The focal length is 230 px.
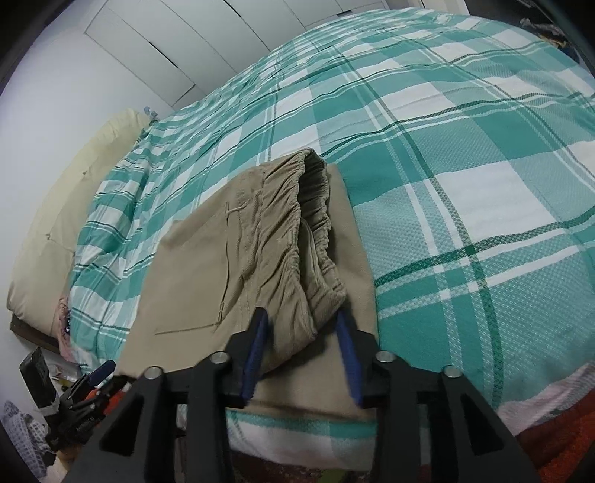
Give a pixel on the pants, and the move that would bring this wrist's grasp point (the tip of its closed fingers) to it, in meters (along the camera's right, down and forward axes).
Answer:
(231,268), offset (-0.057, -0.026, 0.047)

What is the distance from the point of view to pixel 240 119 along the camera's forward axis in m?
0.46

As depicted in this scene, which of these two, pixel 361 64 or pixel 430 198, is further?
pixel 361 64

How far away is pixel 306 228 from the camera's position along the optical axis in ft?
0.48

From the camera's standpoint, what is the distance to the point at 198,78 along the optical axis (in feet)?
5.04

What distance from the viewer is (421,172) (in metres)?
0.16

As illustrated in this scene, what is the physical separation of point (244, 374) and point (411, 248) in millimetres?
119

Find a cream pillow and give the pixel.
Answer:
(55, 207)

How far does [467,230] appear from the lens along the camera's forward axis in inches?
4.54

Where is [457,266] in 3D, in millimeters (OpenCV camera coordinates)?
(88, 7, 107)

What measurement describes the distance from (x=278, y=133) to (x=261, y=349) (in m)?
0.33

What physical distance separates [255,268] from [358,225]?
0.08 metres

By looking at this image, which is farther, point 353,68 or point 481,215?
point 353,68

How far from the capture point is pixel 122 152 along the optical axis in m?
1.01

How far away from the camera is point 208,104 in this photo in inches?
38.31

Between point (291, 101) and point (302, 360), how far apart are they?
42.9 centimetres

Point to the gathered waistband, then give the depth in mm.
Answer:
(308, 237), 142 mm

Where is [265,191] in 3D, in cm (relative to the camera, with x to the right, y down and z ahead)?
(-2.7, -4.8, 16.7)

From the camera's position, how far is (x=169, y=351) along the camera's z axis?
171 mm

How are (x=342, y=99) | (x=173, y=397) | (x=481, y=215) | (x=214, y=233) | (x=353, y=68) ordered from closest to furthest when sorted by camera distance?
(x=173, y=397)
(x=481, y=215)
(x=214, y=233)
(x=342, y=99)
(x=353, y=68)
